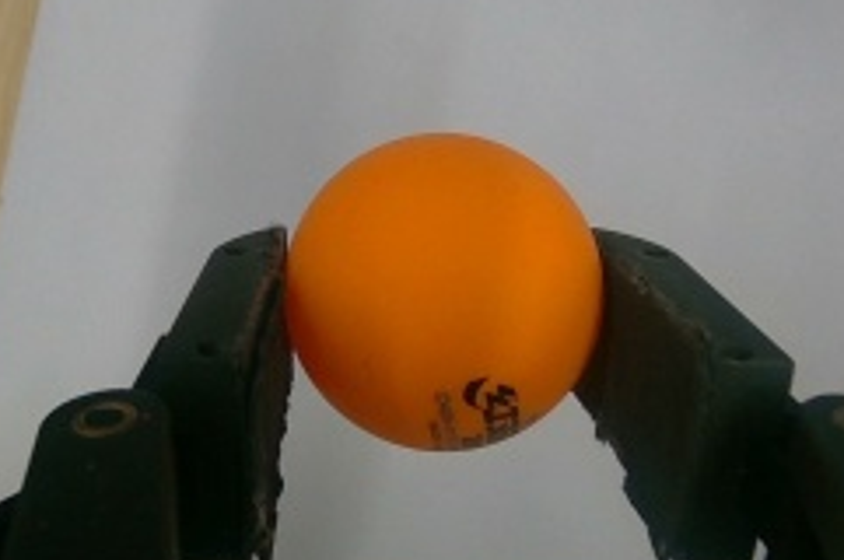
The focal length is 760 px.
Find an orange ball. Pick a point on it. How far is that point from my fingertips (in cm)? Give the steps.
Where the fingertips would meet: at (436, 292), depth ≈ 11.4 cm
Orange ball: at (446, 274), depth ≈ 7.6 cm
Ahead = object depth − fingertip depth = 7.6 − 11.4 = -3.8 cm
Right of the fingertips ≈ -0.2 cm
Down from the fingertips ≈ -0.4 cm
Distance = √(ahead² + right² + down²) = √((-3.8)² + (-0.2)² + (-0.4)²) = 3.8 cm
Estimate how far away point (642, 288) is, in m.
0.078
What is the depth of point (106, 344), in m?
0.350
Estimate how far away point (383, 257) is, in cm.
7.8
